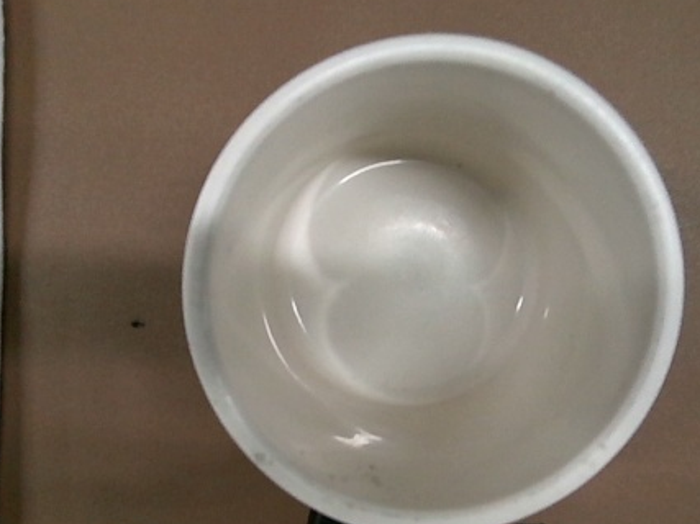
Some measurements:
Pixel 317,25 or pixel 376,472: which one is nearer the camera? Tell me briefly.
Pixel 376,472 is closer.
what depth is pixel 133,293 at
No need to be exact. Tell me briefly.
That's 21 centimeters.
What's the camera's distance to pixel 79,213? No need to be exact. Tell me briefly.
Roughly 21 centimeters from the viewpoint.
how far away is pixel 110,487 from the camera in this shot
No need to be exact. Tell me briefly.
Estimated at 21 centimeters.
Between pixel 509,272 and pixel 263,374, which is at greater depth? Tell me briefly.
Farther: pixel 509,272
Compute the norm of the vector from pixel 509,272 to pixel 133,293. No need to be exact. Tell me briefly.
About 12 centimeters apart.
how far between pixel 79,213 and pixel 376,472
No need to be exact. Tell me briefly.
It's about 13 centimeters.
